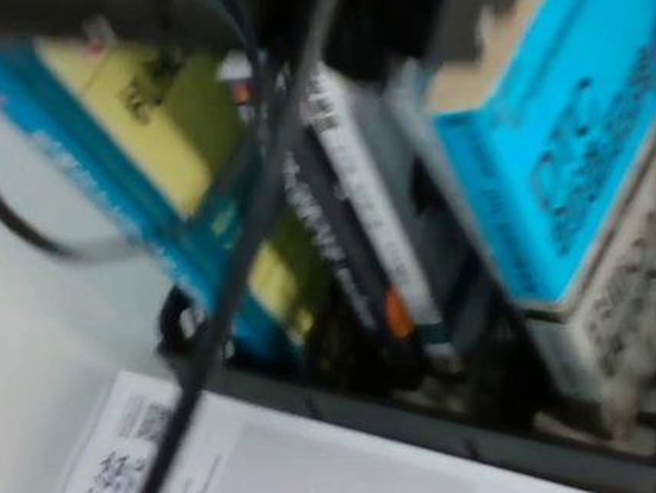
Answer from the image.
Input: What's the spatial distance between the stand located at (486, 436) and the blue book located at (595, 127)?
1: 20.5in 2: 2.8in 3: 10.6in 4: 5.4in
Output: 4
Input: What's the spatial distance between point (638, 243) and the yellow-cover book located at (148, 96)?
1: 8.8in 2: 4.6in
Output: 1
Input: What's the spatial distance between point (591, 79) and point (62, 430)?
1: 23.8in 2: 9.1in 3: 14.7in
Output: 3
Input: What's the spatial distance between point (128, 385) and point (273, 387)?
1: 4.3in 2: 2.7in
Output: 1
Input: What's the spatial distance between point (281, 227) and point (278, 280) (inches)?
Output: 1.0in.
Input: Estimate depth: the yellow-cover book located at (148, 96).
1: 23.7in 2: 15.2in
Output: 2
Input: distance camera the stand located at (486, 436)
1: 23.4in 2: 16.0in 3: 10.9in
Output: 2
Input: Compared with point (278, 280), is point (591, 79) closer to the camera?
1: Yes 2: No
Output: 1
